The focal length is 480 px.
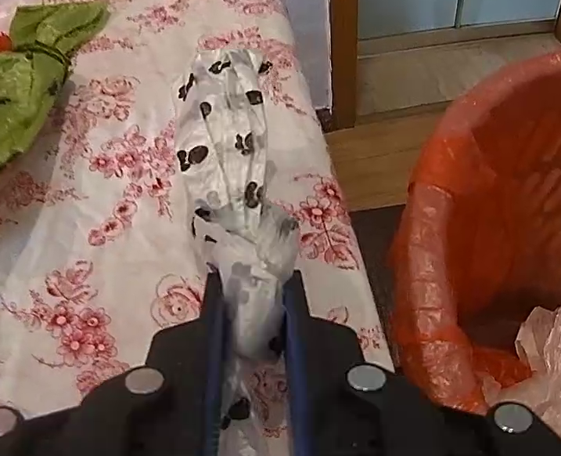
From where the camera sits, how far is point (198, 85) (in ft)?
0.497

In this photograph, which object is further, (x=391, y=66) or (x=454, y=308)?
(x=391, y=66)

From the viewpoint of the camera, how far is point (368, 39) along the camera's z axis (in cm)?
141.2

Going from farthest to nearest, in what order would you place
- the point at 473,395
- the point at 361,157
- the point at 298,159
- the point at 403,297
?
1. the point at 361,157
2. the point at 298,159
3. the point at 403,297
4. the point at 473,395

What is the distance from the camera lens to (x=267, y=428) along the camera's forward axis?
0.130 metres

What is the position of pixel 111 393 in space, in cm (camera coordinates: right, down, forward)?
(-2.9, 2.9, 7.7)

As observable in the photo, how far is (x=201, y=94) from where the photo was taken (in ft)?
0.487

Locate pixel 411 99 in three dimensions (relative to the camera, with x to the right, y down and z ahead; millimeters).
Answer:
(384, -365, 1321)

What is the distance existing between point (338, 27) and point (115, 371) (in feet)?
3.301

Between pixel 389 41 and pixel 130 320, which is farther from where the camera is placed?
pixel 389 41

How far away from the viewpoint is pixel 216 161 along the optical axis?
135 millimetres

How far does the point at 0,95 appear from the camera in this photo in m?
0.179

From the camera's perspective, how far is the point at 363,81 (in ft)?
4.492

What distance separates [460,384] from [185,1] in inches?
10.34

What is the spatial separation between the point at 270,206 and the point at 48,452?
3.33 inches

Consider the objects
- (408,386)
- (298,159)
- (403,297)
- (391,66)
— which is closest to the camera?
(408,386)

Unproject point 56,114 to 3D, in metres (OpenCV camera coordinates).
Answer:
(-0.112, -0.055, 0.217)

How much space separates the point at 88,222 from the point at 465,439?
0.152 metres

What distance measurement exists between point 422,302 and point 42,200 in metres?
0.154

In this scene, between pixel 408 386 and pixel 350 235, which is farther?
pixel 350 235

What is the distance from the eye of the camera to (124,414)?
0.237 ft

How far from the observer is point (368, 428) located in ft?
0.251

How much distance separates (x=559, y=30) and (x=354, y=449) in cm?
186.8
